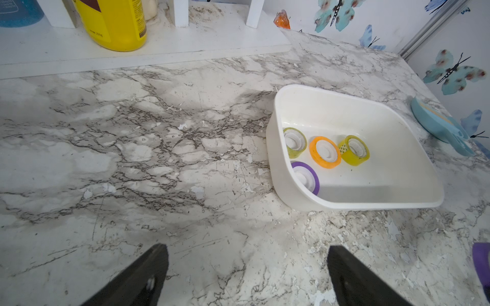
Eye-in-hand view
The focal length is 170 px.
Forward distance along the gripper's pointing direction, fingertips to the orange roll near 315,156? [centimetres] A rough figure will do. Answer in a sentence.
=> Looking down the gripper's axis, the fingertips are behind the orange roll near 315,156 by 17 centimetres.
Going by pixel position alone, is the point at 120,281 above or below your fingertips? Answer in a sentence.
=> The point at 120,281 appears below the fingertips in the picture.
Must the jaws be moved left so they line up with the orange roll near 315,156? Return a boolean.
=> False
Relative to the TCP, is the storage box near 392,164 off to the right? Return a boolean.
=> True
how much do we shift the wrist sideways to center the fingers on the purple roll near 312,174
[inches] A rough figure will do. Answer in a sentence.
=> To be in line with the purple roll near 312,174, the fingertips should slide 4 inches right.
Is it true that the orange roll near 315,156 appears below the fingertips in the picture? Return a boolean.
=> False.
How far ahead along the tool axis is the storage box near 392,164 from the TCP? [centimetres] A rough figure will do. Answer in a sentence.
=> The forward distance from the fingertips along the gripper's axis to the storage box near 392,164 is 19 centimetres.
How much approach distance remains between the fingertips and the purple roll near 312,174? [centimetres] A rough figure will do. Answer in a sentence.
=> In the pointing direction, the distance still to close between the jaws and the purple roll near 312,174 is 15 centimetres.
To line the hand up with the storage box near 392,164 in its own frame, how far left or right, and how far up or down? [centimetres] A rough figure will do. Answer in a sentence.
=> The alignment correction needed for the storage box near 392,164 in the gripper frame is 24 centimetres right and 5 centimetres down.
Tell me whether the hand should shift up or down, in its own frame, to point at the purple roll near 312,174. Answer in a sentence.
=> In the gripper frame, the vertical direction toward the purple roll near 312,174 is down.
